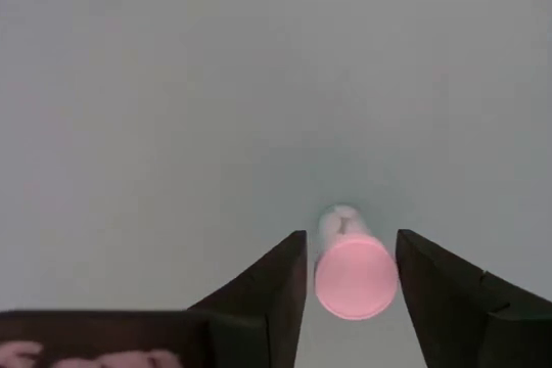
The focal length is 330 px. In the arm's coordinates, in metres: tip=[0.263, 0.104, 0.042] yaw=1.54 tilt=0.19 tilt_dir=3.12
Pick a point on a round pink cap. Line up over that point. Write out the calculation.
Round pink cap: at (355, 269)
Spot straight below the gripper: (351, 241)
Offset right in the picture ~ -0.001 m
Offset up in the picture ~ -0.004 m
Picture right, in the arm's axes = (cos(yaw), sin(yaw)) = (cos(1.54), sin(1.54)) = (0.031, 1.000)
Picture up, in the arm's axes = (-sin(yaw), cos(yaw)) = (-1.000, 0.031)
Move = offset right * picture right + offset up * picture up = -0.001 * (0.031, 1.000) + (-0.004) * (-1.000, 0.031) = (0.004, -0.001) m
Target = tip + move = (0.263, 0.104) + (0.004, -0.001) = (0.267, 0.103) m
Distance to move = sqrt(0.004**2 + (-0.001)**2) = 0.004 m
Already lined up (within 0.02 m)? 0.004 < 0.02, so yes
